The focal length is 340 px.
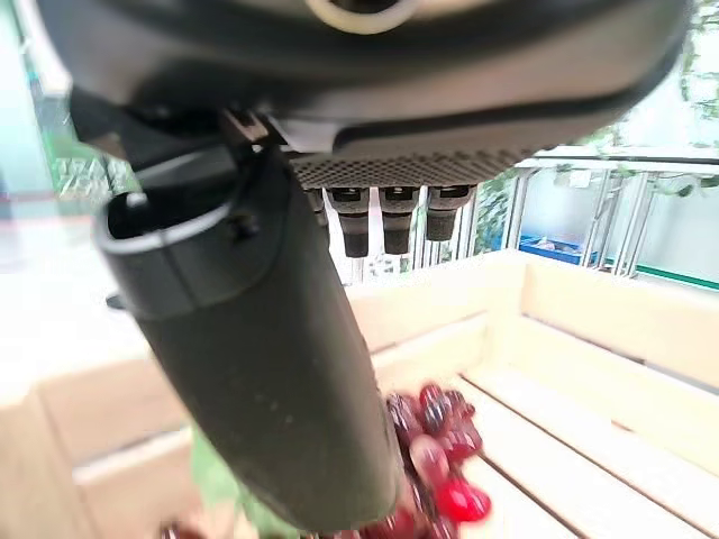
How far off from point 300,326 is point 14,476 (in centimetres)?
17.0

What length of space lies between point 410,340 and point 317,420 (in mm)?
247

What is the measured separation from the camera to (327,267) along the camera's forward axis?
0.066m

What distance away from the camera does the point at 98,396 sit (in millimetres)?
166

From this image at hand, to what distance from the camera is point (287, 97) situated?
0.046 m

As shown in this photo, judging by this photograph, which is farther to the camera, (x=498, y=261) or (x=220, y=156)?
(x=498, y=261)

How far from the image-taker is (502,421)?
12.15 inches

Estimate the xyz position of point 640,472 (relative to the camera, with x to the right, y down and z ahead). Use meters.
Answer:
(0.215, 0.147, 0.256)

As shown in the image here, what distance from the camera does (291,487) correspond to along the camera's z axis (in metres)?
0.078

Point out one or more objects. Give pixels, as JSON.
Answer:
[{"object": "red grapes", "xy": [437, 448]}]

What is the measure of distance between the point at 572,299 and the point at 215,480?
313 mm

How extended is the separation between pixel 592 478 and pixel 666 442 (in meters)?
0.073

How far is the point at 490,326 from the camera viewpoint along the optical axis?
0.360 m

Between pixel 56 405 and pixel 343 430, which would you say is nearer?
pixel 343 430

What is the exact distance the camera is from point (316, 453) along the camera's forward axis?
0.074m

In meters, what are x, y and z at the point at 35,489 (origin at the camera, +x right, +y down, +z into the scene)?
(-0.142, 0.092, 0.145)

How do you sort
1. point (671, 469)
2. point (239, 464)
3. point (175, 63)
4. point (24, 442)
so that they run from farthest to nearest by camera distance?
point (671, 469) > point (24, 442) > point (239, 464) > point (175, 63)

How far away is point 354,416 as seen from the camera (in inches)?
2.95
